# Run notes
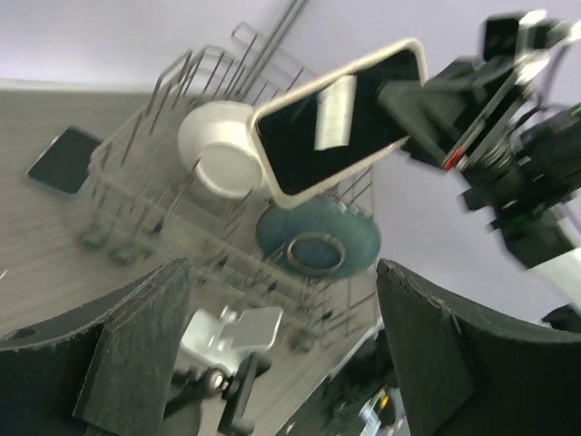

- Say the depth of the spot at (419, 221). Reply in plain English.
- Depth: 85.6 centimetres.
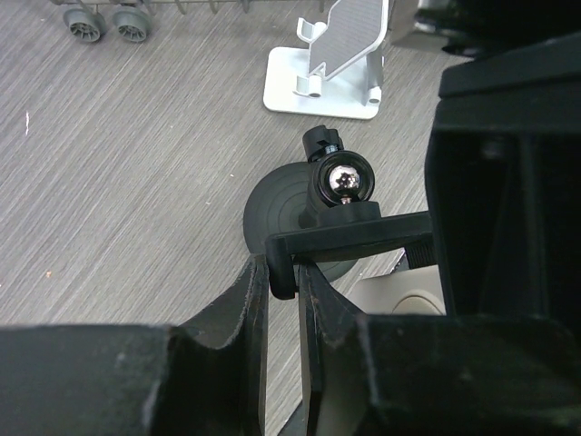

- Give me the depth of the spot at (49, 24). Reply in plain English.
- Looks like 36.6 centimetres.
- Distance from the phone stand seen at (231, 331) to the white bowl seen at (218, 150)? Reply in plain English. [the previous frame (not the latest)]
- Around 28.0 centimetres.
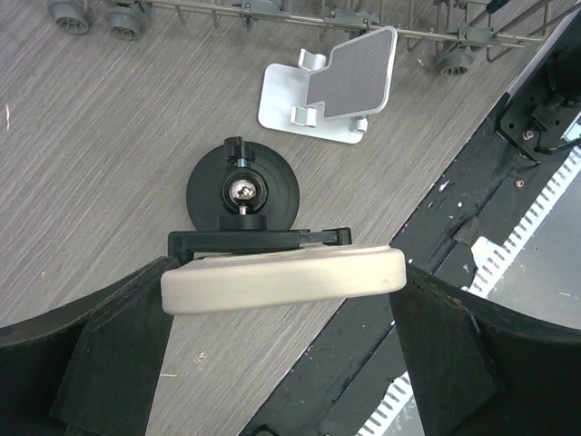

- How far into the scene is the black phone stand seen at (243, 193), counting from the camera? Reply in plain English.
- Depth: 19.0 centimetres.
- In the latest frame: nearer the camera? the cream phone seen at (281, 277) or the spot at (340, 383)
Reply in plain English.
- Should be the cream phone seen at (281, 277).
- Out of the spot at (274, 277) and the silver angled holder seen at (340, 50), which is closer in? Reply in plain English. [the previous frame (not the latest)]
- the spot at (274, 277)
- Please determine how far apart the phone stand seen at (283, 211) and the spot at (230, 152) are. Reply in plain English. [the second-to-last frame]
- Around 7.9 centimetres, point to point.
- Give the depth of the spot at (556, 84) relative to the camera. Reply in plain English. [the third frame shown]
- The camera is 38.4 centimetres from the spot at (556, 84).
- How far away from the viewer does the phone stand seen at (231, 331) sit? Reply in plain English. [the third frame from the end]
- Roughly 50.9 centimetres from the viewpoint.
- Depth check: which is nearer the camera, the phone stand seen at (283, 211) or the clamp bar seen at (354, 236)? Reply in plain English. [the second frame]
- The clamp bar is in front.
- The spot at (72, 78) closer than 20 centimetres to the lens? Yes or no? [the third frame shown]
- No.
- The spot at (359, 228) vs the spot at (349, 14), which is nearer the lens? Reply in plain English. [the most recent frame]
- The nearer one is the spot at (349, 14).
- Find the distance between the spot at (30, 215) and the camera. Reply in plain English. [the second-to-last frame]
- The depth is 33.7 centimetres.
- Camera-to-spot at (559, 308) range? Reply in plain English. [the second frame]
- About 5.5 centimetres.
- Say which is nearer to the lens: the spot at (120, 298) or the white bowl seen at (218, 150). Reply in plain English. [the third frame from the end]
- Looks like the spot at (120, 298).
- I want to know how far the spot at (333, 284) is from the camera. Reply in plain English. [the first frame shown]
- 79.0 centimetres from the camera.
